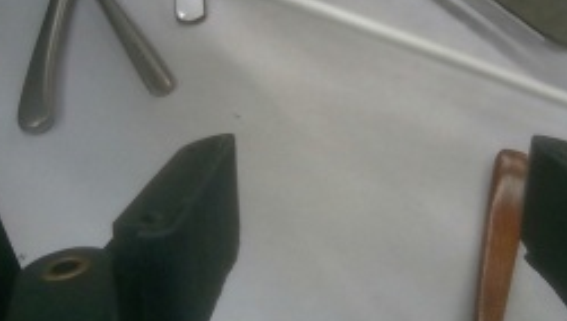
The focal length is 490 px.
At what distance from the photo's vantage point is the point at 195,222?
0.076m

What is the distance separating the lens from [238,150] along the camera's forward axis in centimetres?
23.2

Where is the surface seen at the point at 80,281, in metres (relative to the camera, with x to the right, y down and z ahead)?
(-0.025, 0.015, 0.065)

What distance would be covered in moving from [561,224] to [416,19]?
194 millimetres

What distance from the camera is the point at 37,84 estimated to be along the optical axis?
10.37 inches

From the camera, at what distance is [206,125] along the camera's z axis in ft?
0.793

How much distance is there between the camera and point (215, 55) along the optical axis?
26.2cm

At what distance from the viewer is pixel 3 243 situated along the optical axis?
0.960ft

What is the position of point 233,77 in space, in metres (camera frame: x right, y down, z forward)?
(-0.025, -0.042, 0.253)

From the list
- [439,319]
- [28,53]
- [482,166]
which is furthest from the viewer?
[28,53]

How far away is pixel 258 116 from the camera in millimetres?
240

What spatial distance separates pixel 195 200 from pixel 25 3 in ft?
0.922

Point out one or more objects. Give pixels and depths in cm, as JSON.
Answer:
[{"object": "white stick", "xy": [491, 71], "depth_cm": 23.3}, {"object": "brown-handled utensil", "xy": [491, 279], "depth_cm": 18.2}]

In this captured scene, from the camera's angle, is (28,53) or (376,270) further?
(28,53)

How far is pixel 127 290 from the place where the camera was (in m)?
0.070

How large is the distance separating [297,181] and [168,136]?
6.8 centimetres

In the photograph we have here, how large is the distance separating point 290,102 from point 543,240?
6.46 inches

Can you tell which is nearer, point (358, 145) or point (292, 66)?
point (358, 145)
